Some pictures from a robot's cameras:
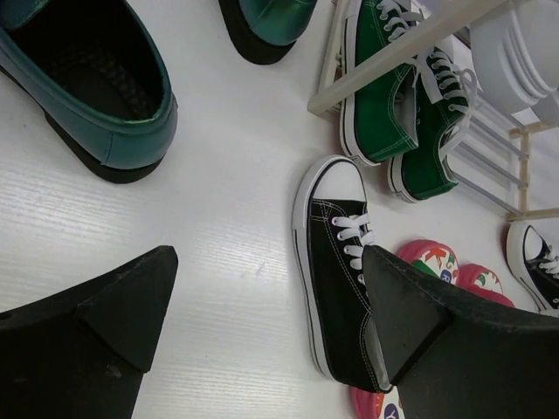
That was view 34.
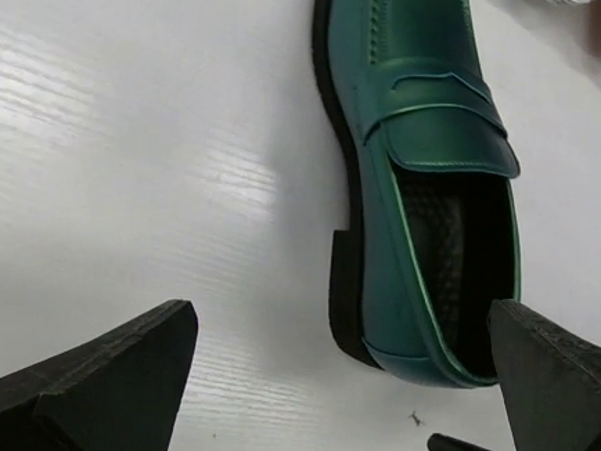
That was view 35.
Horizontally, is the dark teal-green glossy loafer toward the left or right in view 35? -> Right.
